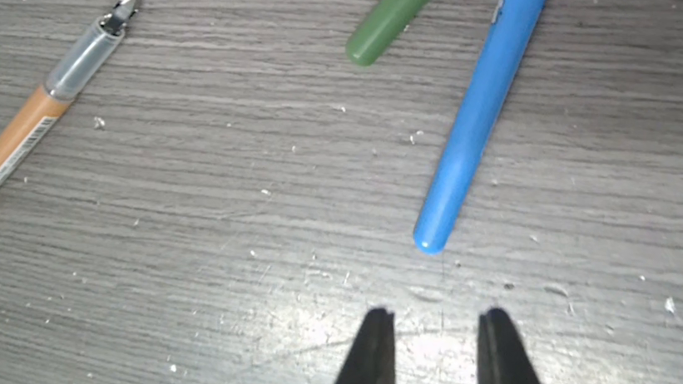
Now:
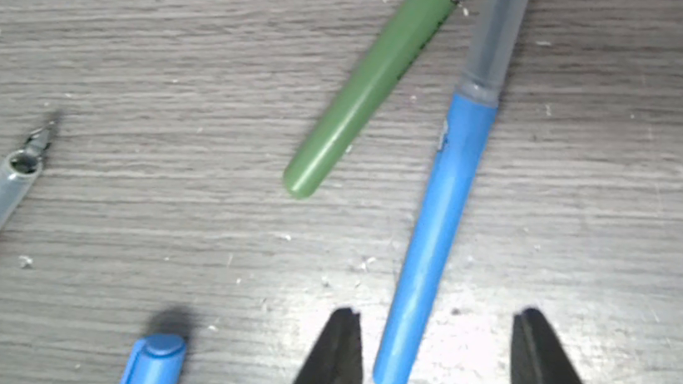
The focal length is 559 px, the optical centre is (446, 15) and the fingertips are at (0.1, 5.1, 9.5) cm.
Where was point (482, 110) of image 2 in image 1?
out of view
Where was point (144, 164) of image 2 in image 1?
[217, 37]
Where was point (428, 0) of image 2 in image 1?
out of view
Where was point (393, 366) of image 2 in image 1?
[433, 228]
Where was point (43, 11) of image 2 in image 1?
out of view
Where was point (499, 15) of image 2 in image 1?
out of view
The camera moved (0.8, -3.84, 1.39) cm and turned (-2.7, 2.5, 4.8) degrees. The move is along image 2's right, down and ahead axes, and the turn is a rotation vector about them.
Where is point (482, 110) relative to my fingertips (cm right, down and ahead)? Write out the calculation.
Same point in image 1: out of view, so can't triangulate
Depth by eye: about 13.9 cm
Right of the camera: about 0.9 cm
Down from the camera: about 2.2 cm
From the fingertips = (right, down, depth) - fingertips = (0.9, 2.2, 13.9) - (0.1, 5.1, 9.5) = (0.8, -2.9, 4.4) cm
Between the fingers? no
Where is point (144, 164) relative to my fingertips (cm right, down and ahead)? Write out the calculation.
Same point in image 1: (217, 37)
Lens distortion: small
Without the rotation = (217, 37) rotated by (2.7, -2.5, -4.8) degrees = (190, 31)
Parallax in y = 31 - 164 = -133 px
Pixels from centre = 31 - 15 = 16 px
Depth = (focal length * move down - pixels from centre * move ahead) / parallax = (559 * (-3.84) - 16 * 1.39) / (-133) = (-2146.56 - 22.24) / (-133) = -2168.8 / (-133) = 16.3 cm
Right of the camera: about -8.8 cm
Down from the camera: about 4.1 cm
From the fingertips = (right, down, depth) - fingertips = (-8.8, 4.1, 16.3) - (0.1, 5.1, 9.5) = (-8.9, -1.0, 6.8) cm
Between the fingers? no
